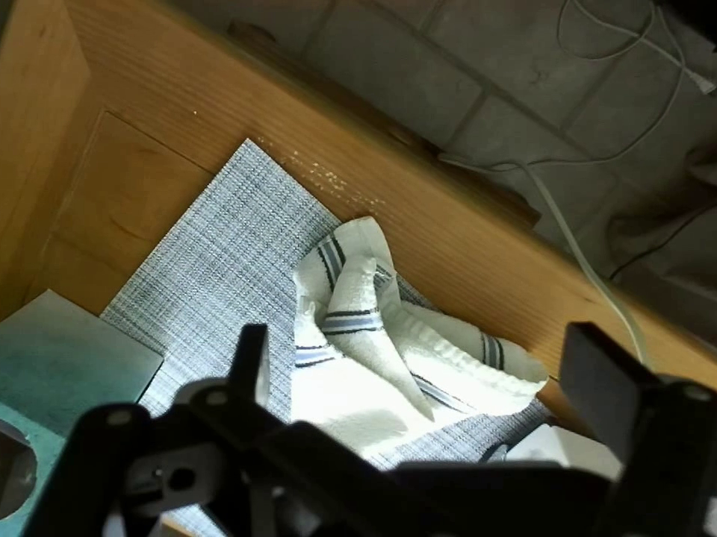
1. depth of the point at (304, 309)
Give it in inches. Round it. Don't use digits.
Fourteen inches
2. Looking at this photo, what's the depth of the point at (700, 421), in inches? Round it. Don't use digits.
Four inches
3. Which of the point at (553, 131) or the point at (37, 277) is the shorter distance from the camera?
The point at (37, 277)
